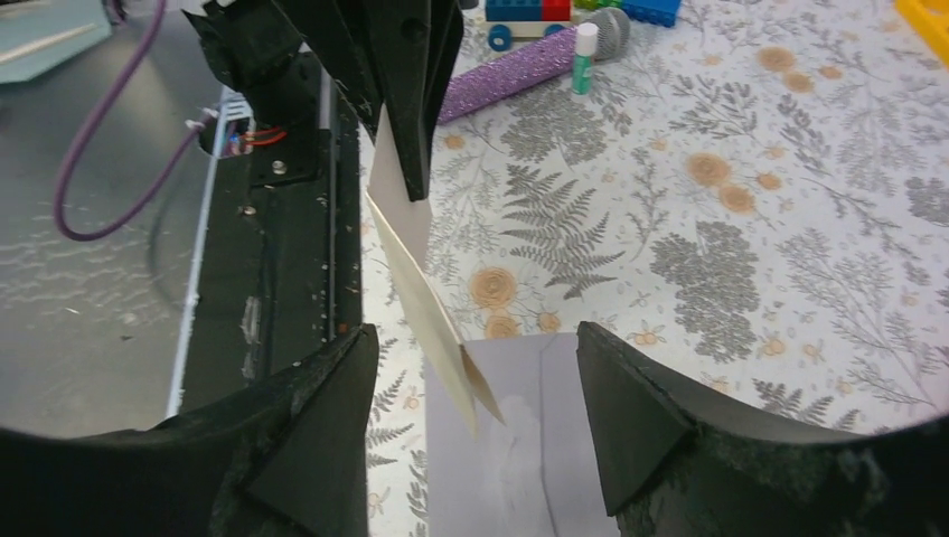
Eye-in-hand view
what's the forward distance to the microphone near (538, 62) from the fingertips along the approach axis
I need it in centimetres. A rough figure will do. about 41 cm
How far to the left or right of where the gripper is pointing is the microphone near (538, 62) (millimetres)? right 63 mm
